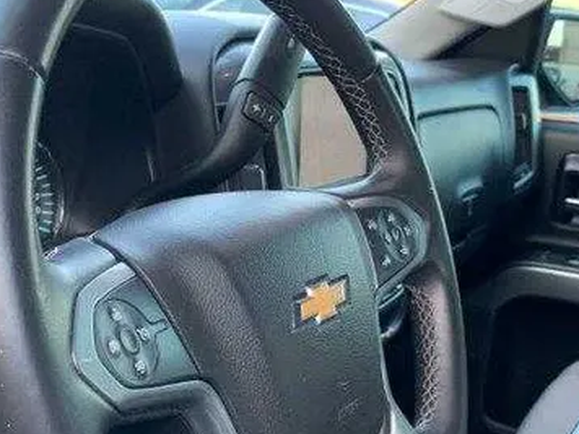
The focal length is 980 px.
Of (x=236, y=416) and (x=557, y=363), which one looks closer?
(x=236, y=416)

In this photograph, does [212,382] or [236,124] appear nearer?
[212,382]

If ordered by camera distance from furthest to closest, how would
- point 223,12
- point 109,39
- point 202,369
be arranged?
point 223,12
point 109,39
point 202,369

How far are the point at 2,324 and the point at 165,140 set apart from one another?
681 millimetres

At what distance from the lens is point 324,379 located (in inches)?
34.2

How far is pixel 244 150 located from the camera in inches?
47.5

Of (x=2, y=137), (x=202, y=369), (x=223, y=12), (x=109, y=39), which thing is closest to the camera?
(x=2, y=137)

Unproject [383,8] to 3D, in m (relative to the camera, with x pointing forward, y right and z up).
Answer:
(2.45, 0.23, 0.51)

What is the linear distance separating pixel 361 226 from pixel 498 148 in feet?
4.18

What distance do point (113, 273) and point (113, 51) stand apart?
1.53 ft

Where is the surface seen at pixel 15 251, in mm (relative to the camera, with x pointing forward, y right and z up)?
(575, -160, -20)

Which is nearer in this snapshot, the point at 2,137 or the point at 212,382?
the point at 2,137

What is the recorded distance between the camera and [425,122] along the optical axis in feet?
6.17

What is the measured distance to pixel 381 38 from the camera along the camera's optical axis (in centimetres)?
233

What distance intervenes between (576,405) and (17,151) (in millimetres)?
1282

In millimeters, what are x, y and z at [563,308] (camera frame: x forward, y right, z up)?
(2288, 643, -214)

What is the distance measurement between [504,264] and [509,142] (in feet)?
0.97

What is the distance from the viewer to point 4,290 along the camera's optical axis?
565mm

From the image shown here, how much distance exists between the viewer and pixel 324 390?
868 millimetres

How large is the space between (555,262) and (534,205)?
182 mm

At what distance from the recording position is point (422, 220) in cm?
111

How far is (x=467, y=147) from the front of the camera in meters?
2.04

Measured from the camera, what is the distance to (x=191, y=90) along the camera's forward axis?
126cm
